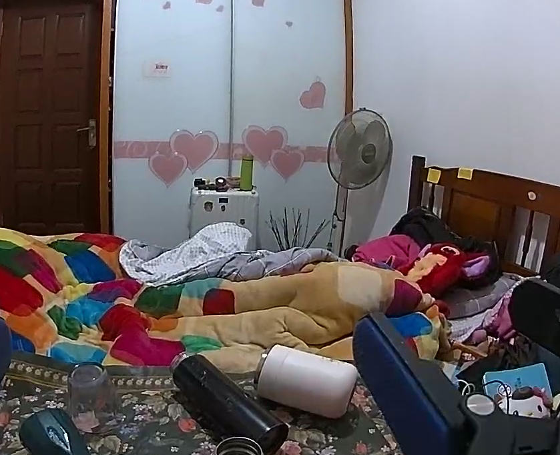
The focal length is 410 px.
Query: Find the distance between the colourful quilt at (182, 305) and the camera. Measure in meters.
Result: 0.996 meters.
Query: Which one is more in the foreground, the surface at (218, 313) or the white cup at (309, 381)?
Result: The white cup at (309, 381).
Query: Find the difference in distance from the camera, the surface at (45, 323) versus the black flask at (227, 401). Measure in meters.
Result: 0.289 meters.
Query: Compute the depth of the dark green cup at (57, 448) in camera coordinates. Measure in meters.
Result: 0.355 meters.
